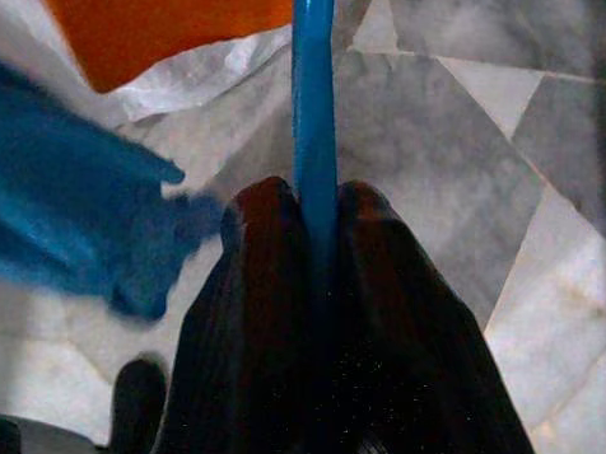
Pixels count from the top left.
- Which is nearer to us in this shot, the spot at (601,271) or the spot at (429,262)?
A. the spot at (429,262)
B. the spot at (601,271)
- A. the spot at (429,262)
- In this photo, does the spot at (107,388) lie less than 0.9m from the point the shot was taken from?
A. No
B. Yes
- B. Yes
- Can you tell how far the spot at (588,407) is from the camera?
A. 0.32m
B. 0.63m
- B. 0.63m
- Depth estimate for the spot at (262,68), please.
A. 0.73m
B. 1.59m
C. 2.35m
D. 1.08m
- A. 0.73m
- Next, the distance between the spot at (262,68) and the spot at (601,271).
A. 1.08m
B. 0.51m
- B. 0.51m
- Can you tell how far the spot at (355,27) is from the camera?
A. 1.74m
B. 1.13m
C. 0.73m
- C. 0.73m
- distance from camera to the spot at (227,73)?
A. 0.57m
B. 0.89m
- A. 0.57m
